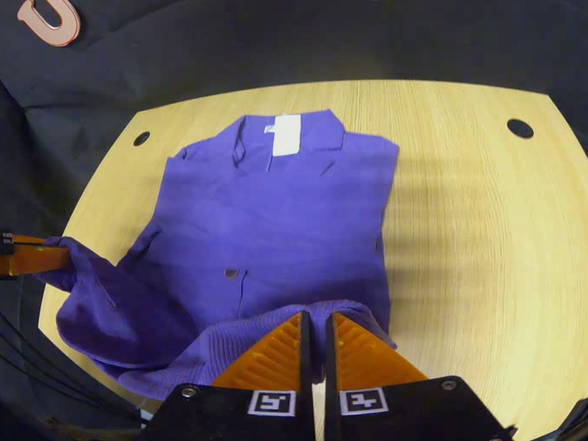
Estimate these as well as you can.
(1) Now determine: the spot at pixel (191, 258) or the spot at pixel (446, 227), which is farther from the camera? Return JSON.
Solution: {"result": "spot at pixel (191, 258)"}
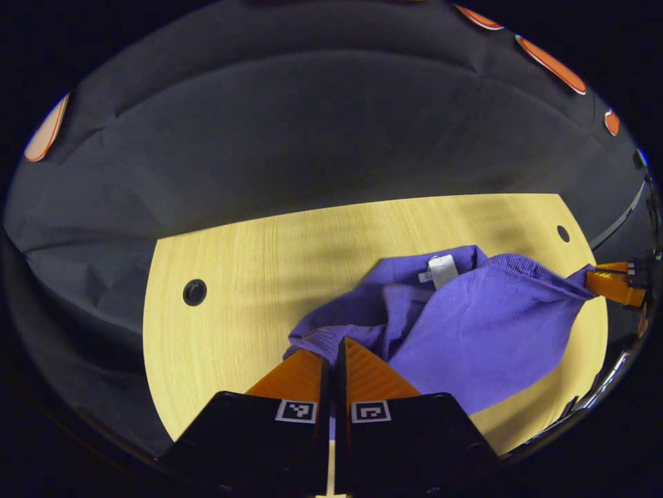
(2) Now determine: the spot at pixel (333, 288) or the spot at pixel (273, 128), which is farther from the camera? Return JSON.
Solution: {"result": "spot at pixel (333, 288)"}
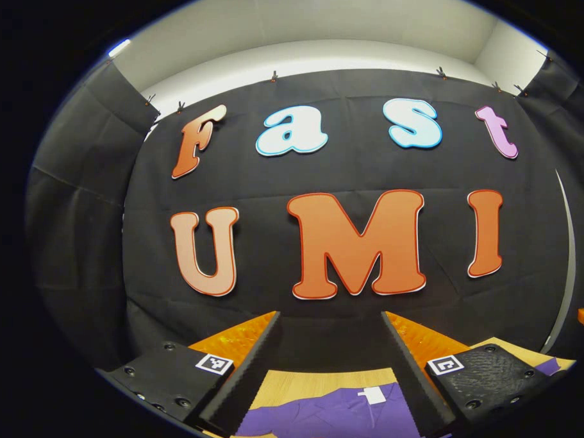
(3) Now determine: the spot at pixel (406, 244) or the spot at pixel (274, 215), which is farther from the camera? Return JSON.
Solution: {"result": "spot at pixel (274, 215)"}
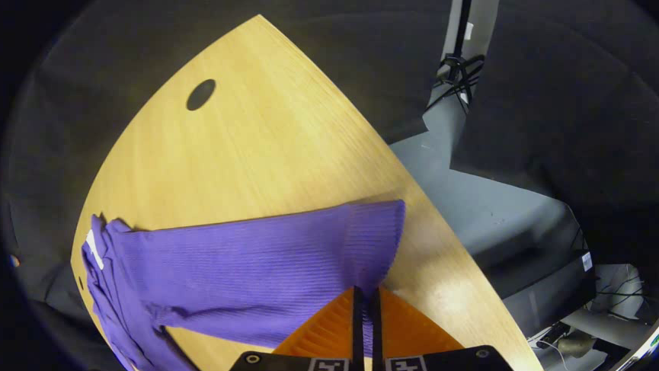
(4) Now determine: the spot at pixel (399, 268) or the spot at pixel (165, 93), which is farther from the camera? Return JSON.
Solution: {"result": "spot at pixel (165, 93)"}
